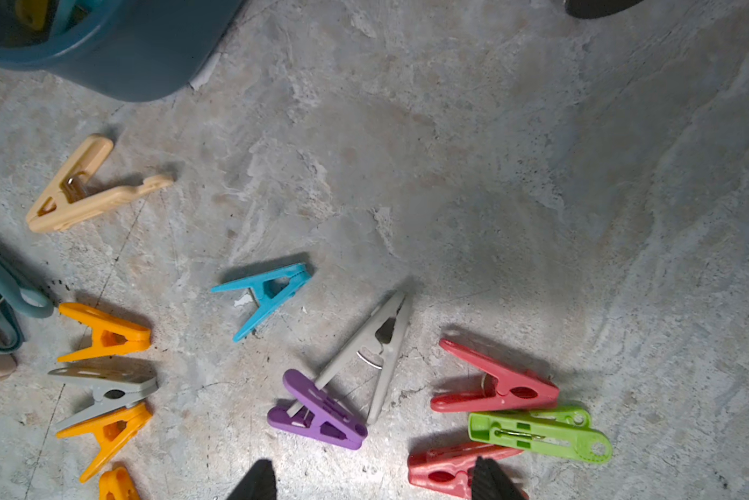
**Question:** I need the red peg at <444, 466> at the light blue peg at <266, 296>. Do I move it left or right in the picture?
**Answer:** Left.

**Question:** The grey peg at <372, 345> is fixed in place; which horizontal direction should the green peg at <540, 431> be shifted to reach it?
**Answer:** Left.

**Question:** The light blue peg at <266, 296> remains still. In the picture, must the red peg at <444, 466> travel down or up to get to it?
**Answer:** Up.

